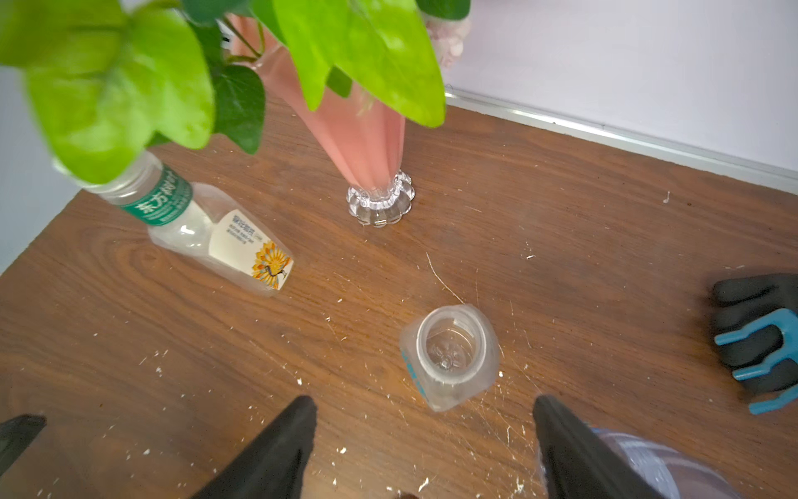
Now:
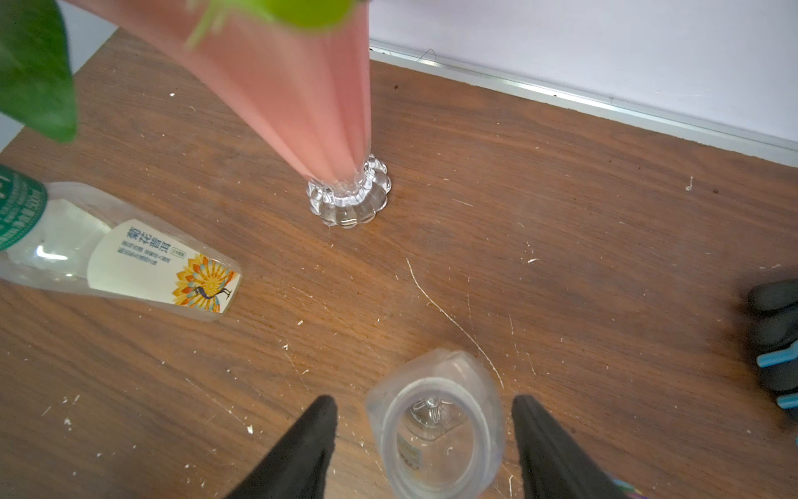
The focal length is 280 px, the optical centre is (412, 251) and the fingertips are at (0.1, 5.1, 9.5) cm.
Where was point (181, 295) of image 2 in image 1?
[256, 270]
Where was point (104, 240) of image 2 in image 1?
[220, 222]
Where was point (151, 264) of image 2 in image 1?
[243, 243]
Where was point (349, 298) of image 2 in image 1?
[379, 282]
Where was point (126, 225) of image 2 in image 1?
[232, 213]
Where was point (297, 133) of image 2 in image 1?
[352, 150]
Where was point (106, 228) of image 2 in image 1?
[221, 214]
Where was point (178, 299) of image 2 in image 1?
[254, 273]
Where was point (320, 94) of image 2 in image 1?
[373, 120]
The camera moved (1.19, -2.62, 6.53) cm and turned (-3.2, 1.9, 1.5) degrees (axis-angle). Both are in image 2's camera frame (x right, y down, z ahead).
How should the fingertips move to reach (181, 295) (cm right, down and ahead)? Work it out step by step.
Match in image 1: (256, 270)
Lens distortion: small
Without the rotation = (256, 270) rotated by (3.2, -1.9, -1.5) degrees = (244, 259)
Parallax in x = 244 − 181 = 63 px
Pixels from centre = 244 − 412 = -168 px
Depth = (focal length × move right − pixels from centre × move ahead) / parallax = (280 × 1.19 − (-168) × 6.53) / 63 = (333.2 − (-1097.04)) / 63 = 1430.24 / 63 = 22.7 cm
Right of the camera ≈ -18.9 cm
Down from the camera ≈ 3.3 cm
Offset = (right, down, depth) − fingertips = (-18.9, 3.3, 22.7) − (0.1, 5.1, 9.5) = (-19.0, -1.8, 13.2) cm
Between the fingers? no
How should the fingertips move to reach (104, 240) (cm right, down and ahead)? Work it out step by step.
Match in image 1: (220, 222)
Lens distortion: small
Without the rotation = (220, 222) rotated by (3.2, -1.9, -1.5) degrees = (204, 211)
Parallax in x = 204 − 104 = 100 px
Pixels from centre = 204 − 412 = -208 px
Depth = (focal length × move right − pixels from centre × move ahead) / parallax = (280 × 1.19 − (-208) × 6.53) / 100 = (333.2 − (-1358.24)) / 100 = 1691.44 / 100 = 16.9 cm
Right of the camera ≈ -18.8 cm
Down from the camera ≈ -0.7 cm
Offset = (right, down, depth) − fingertips = (-18.8, -0.7, 16.9) − (0.1, 5.1, 9.5) = (-18.9, -5.8, 7.4) cm
Between the fingers? no
